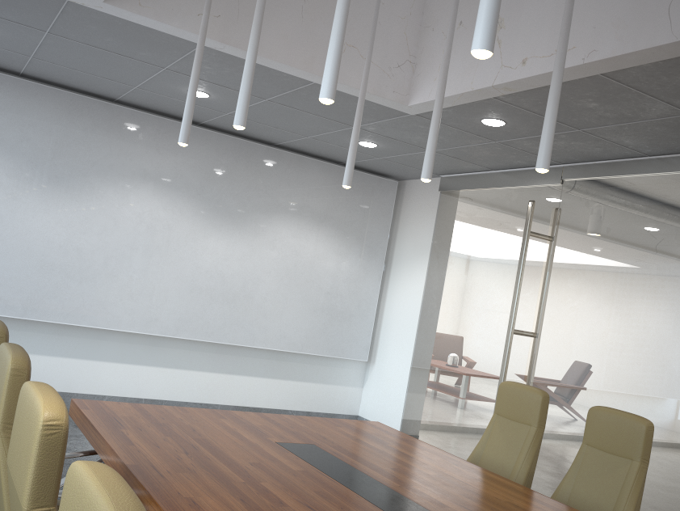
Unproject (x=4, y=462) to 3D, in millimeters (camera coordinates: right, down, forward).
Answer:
(-1160, 716, 2419)

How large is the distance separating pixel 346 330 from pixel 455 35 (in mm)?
4674

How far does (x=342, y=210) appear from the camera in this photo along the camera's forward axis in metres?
9.37

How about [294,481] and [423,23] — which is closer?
[294,481]

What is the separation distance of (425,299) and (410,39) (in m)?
3.76

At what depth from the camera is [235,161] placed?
8.58 m

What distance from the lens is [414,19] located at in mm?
6177

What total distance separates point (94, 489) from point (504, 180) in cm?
738

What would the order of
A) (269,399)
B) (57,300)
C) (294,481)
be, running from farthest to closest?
(269,399) → (57,300) → (294,481)

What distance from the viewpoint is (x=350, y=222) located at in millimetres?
9434

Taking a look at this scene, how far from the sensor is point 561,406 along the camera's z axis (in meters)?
6.94

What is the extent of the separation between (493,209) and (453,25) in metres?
3.79

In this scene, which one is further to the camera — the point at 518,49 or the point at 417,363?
the point at 417,363

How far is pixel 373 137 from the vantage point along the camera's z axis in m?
7.66

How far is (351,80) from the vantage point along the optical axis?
5888 millimetres

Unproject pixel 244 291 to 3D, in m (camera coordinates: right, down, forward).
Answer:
(-1.17, 0.44, 8.71)

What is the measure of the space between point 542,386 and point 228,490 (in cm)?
484

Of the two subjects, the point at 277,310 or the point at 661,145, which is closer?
the point at 661,145

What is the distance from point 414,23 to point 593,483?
392cm

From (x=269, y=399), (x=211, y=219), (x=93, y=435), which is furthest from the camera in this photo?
(x=269, y=399)

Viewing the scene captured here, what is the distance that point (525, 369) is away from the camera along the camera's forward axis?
24.3 ft

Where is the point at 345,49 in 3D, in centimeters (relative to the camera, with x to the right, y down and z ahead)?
(4, -166, 585)

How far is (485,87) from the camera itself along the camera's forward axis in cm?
536
